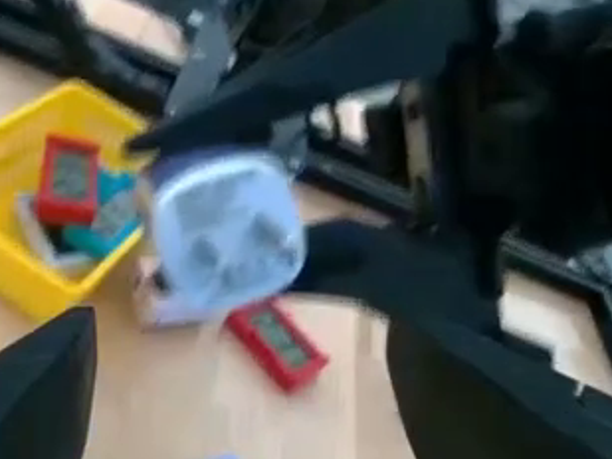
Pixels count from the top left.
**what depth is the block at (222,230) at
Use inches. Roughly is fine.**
About 5 inches.

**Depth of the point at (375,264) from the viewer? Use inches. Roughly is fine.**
About 7 inches.

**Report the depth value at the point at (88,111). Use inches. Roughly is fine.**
About 17 inches.

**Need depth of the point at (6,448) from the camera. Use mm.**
About 64 millimetres.

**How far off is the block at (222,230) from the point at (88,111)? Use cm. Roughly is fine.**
About 32 centimetres.

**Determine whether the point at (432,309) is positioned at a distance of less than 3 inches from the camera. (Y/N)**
N.

